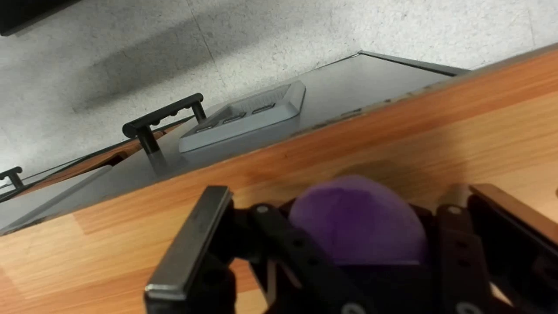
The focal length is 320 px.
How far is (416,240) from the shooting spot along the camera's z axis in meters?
0.106

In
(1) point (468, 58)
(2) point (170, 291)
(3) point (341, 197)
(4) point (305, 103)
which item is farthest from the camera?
(1) point (468, 58)

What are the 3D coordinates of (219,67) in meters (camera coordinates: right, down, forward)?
(-0.134, -0.204, 0.724)

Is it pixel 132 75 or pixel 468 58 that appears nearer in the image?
pixel 468 58

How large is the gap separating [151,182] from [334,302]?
0.436ft

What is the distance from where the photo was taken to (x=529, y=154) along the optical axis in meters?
0.139

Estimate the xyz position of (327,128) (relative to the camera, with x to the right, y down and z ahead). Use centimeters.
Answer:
(2.2, -1.4, 14.7)

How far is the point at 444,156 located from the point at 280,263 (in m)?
0.092

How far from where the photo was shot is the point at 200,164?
16.8 cm

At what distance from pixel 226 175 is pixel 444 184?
104mm

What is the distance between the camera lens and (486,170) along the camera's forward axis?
14.4 centimetres

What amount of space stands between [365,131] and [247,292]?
0.113 m

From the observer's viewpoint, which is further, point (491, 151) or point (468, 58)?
point (468, 58)

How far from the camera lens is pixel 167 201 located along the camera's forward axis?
17.2cm

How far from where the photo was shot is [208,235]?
106 millimetres

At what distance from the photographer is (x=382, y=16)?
643 mm

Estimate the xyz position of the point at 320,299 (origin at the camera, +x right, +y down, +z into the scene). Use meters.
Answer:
(0.010, 0.033, 0.076)

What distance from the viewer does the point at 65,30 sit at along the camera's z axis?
741mm

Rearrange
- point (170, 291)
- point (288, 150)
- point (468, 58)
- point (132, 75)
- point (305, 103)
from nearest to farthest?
point (170, 291) → point (288, 150) → point (305, 103) → point (468, 58) → point (132, 75)

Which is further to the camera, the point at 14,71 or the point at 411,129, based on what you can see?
the point at 14,71

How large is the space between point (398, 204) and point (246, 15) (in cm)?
65.2

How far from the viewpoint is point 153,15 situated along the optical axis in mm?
703
